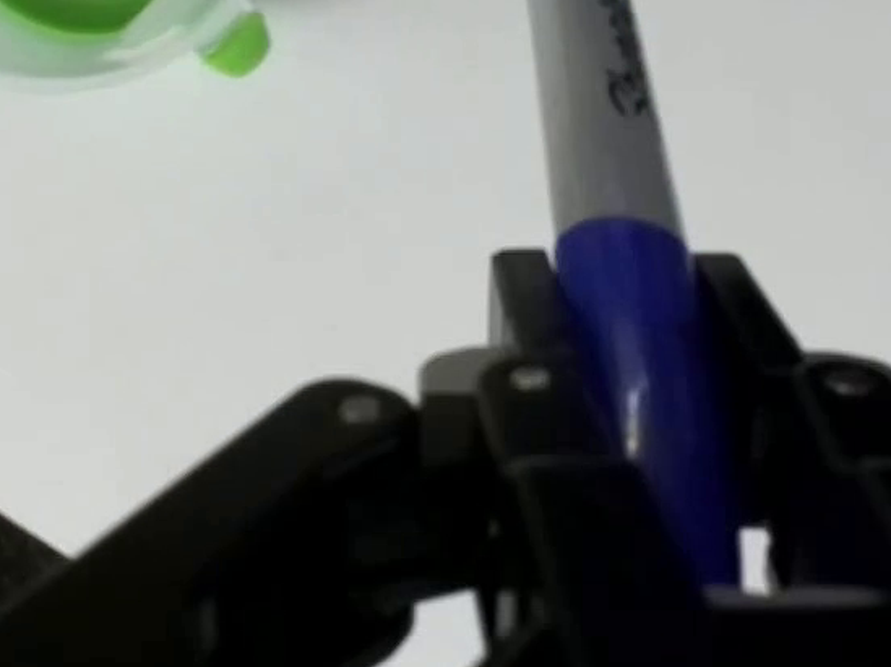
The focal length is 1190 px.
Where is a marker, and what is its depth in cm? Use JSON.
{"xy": [620, 253], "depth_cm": 15.8}
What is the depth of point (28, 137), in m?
0.299
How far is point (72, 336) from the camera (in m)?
0.306
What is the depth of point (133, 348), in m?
0.308
